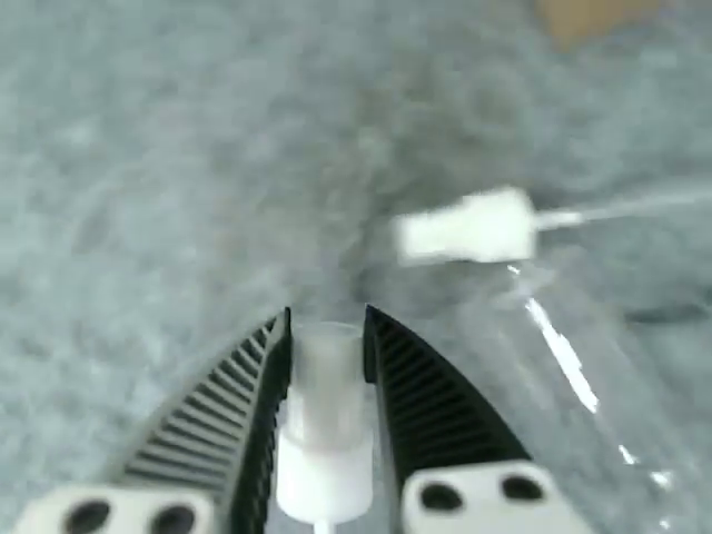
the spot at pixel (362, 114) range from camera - 180 millimetres
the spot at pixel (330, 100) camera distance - 182 millimetres
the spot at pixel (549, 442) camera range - 173 millimetres
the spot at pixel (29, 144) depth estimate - 201 millimetres
